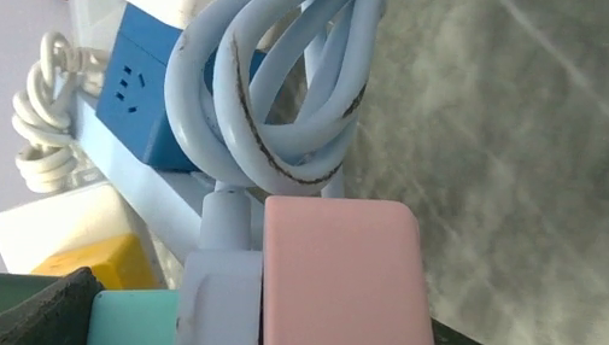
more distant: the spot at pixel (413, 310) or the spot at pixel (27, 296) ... the spot at pixel (27, 296)
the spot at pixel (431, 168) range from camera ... 232 mm
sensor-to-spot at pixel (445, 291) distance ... 231 mm
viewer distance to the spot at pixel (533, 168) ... 202 mm
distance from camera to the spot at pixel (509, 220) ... 209 mm
